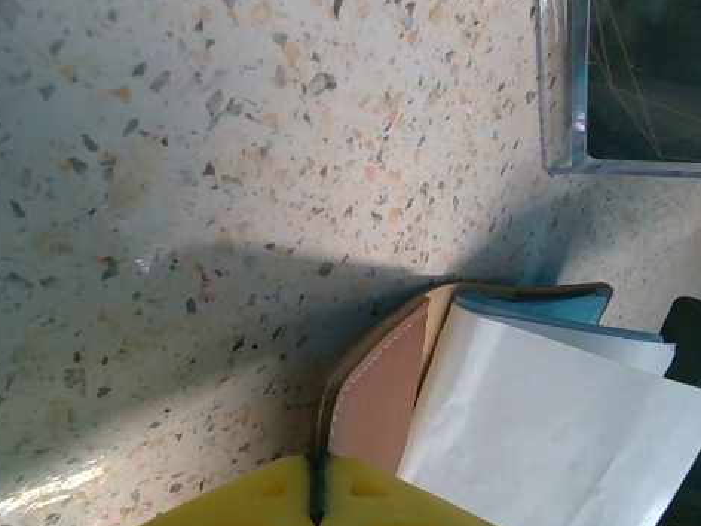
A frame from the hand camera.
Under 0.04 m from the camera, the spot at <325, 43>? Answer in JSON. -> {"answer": false}
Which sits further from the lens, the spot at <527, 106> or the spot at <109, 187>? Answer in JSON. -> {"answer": "spot at <527, 106>"}
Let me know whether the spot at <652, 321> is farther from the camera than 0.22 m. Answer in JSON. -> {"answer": true}
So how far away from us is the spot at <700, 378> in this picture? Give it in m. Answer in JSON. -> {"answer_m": 0.17}
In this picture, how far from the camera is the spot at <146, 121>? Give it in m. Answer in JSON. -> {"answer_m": 0.08}
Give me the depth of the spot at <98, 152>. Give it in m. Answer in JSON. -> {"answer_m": 0.07}
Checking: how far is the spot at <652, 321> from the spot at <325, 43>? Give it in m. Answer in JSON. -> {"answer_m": 0.35}
